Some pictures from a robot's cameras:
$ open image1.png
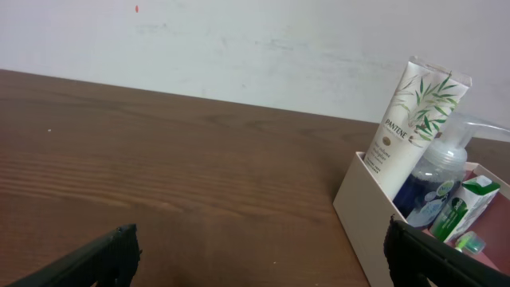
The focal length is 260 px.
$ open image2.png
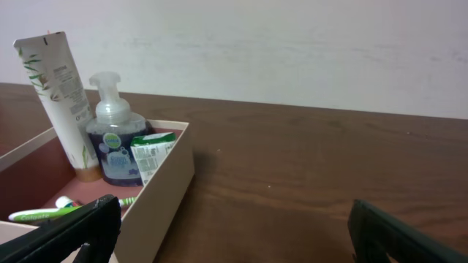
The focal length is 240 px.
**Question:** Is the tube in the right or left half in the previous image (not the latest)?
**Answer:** right

